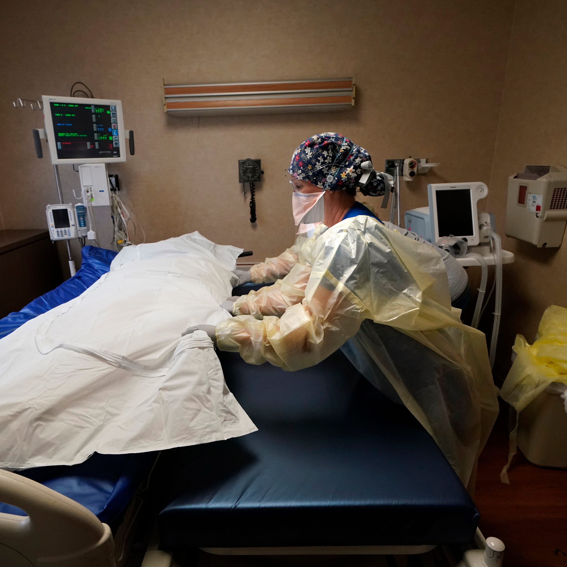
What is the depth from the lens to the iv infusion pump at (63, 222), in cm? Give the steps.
Edges: (59, 204), (64, 239)
Physical span across the line of sight ≈ 22.0 cm
Span in pixels = √((64 − 59)² + (239 − 204)²) = 35 px
Focal length ≈ 380 px
Distance = focal length × physical span / span in pixels = 380 × 22.0 / 35 = 238.9 cm
